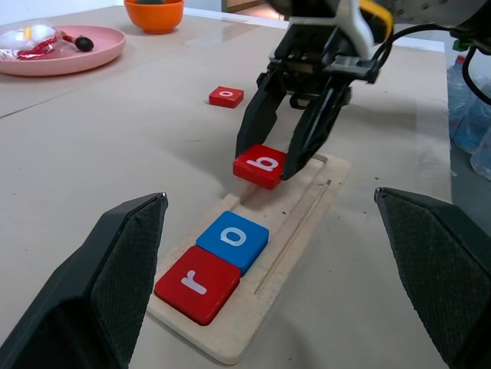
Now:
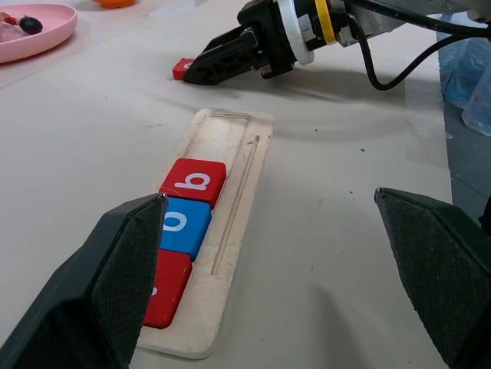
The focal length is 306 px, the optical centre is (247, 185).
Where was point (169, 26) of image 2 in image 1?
[205, 55]
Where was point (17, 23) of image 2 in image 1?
[72, 41]
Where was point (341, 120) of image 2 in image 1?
[360, 153]
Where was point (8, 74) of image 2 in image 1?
[63, 85]
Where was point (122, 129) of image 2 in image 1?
[165, 143]
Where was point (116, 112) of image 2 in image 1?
[159, 128]
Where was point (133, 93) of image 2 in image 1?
[174, 112]
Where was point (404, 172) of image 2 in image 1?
hidden
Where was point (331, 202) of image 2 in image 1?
[348, 223]
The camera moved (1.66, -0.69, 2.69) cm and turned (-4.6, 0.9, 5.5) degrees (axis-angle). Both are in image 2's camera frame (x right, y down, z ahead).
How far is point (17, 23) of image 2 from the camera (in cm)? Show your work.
Same point in image 1: (72, 41)
Lens distortion: too large to triangulate
Depth by eye ≈ 38.7 cm
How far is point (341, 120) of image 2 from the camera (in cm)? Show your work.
Same point in image 1: (360, 153)
Lens distortion: small
With the camera's turn undone = (360, 153) rotated by (4.6, -0.9, -5.5) degrees = (351, 118)
Parallax in x = 351 - 341 = 10 px
Pixels from centre = 351 - 247 = 104 px
Depth = (focal length · move right - pixels from centre · move ahead) / parallax = (306 · 1.66 - 104 · 2.69) / 10 = (507.96 - 279.76) / 10 = 228.2 / 10 = 22.8 cm
